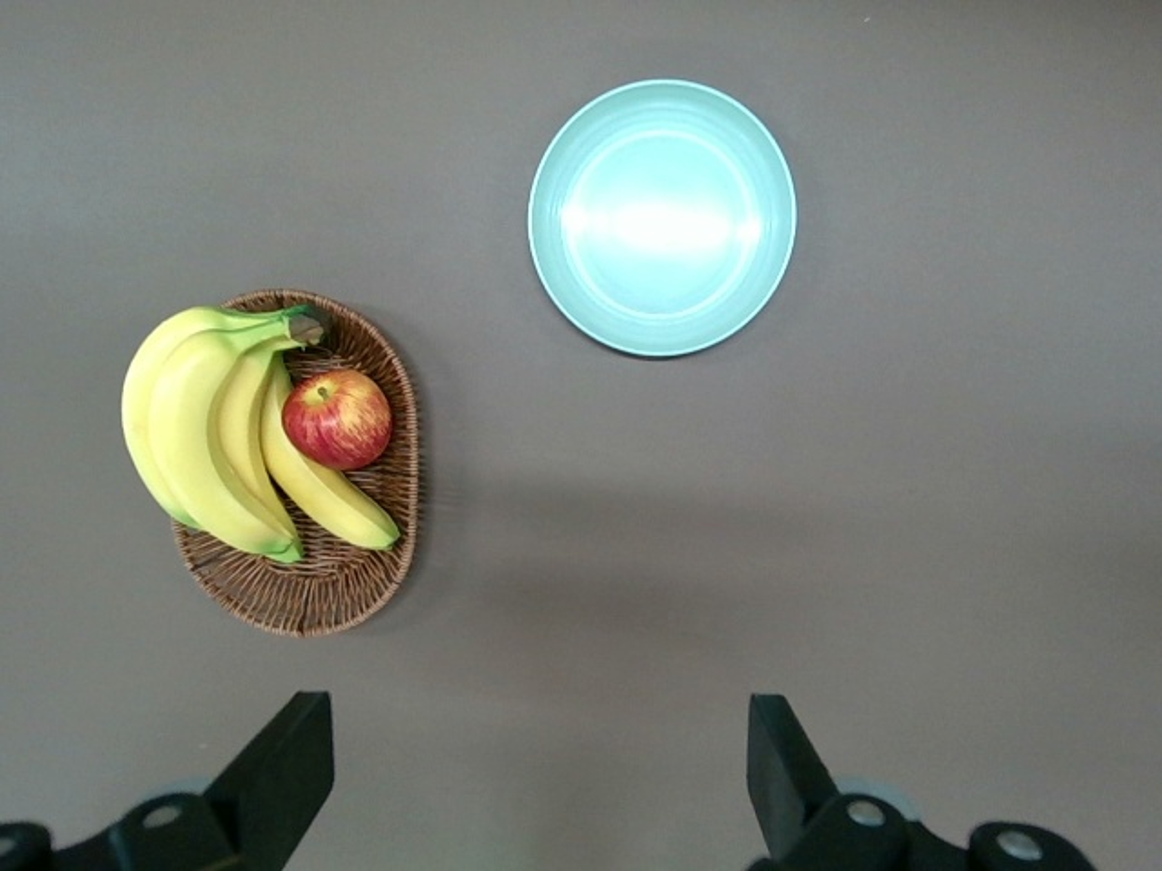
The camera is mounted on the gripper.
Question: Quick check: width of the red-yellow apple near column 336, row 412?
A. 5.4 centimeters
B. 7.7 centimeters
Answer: B.

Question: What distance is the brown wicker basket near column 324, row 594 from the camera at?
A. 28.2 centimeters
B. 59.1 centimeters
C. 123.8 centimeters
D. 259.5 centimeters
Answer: B.

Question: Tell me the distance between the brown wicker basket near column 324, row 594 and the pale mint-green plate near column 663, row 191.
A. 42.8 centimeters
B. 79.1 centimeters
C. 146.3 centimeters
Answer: A.

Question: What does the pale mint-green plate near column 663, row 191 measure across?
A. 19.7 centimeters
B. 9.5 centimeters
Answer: A.

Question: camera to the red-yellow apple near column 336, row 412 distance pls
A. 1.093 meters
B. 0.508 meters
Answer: B.

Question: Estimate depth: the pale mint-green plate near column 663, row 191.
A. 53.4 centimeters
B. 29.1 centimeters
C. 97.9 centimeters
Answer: A.

